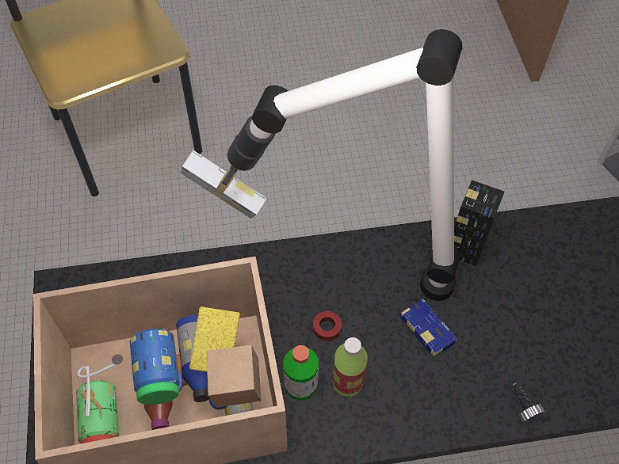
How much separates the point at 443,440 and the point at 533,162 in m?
1.461

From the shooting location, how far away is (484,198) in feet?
4.990

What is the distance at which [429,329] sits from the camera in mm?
1549

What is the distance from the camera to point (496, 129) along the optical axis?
2.734 metres

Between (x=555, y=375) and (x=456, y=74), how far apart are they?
1.617 metres

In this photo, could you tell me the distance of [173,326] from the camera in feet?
5.090

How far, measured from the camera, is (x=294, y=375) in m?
1.398

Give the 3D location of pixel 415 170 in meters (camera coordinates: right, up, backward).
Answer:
(0.366, 0.212, -2.631)

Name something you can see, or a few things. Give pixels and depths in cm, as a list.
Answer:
- box (428, 328): 155.1 cm
- bolt (527, 405): 145.6 cm

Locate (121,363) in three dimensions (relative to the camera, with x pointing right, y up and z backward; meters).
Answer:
(-0.374, -0.263, -1.524)

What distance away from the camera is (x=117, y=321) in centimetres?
148.4

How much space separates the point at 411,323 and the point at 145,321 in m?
0.534

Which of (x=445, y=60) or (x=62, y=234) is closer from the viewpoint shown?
(x=445, y=60)

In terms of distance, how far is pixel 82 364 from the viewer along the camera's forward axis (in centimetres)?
152.2

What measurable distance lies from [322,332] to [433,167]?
0.449m

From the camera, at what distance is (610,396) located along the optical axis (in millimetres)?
1499

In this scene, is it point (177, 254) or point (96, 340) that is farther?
point (177, 254)

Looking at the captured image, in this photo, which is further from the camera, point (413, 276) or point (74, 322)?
point (413, 276)
